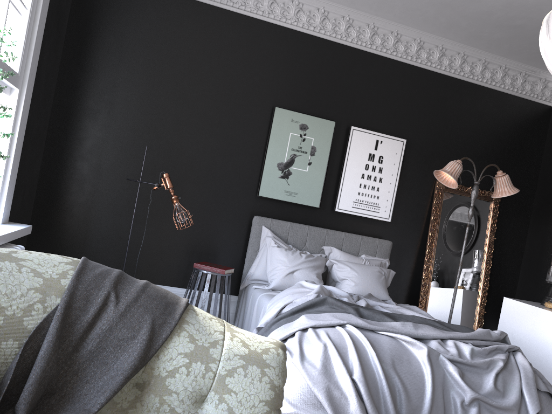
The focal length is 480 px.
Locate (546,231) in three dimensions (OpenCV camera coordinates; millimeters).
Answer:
(3560, 197, 6294)

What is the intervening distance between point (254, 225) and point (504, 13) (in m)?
3.52

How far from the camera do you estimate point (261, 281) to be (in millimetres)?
5255

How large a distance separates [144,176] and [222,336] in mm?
4026

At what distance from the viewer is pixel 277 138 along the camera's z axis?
18.3 ft

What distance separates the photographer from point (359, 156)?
5.85 meters

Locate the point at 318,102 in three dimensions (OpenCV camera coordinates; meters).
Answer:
(0.51, -1.37, 5.73)

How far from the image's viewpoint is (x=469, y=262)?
20.5ft

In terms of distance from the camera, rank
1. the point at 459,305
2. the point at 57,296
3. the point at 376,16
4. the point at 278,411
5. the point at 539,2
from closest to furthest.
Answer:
1. the point at 57,296
2. the point at 278,411
3. the point at 539,2
4. the point at 376,16
5. the point at 459,305

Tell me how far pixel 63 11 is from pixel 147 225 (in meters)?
2.31

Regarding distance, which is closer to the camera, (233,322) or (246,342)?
(246,342)

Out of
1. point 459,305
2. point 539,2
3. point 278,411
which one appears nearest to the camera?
point 278,411

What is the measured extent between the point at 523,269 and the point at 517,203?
2.97 feet

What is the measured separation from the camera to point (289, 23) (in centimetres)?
556

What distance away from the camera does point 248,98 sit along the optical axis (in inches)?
217

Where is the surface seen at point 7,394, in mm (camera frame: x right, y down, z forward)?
(-651, 432, 1157)

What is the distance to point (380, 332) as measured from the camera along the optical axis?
11.2ft

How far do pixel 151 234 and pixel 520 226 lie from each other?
16.1 feet

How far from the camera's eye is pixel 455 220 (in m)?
6.22

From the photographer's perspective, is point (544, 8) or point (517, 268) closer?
point (544, 8)

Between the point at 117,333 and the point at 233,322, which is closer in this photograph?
the point at 117,333

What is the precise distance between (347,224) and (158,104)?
2.63m

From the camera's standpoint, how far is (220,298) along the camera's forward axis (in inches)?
203
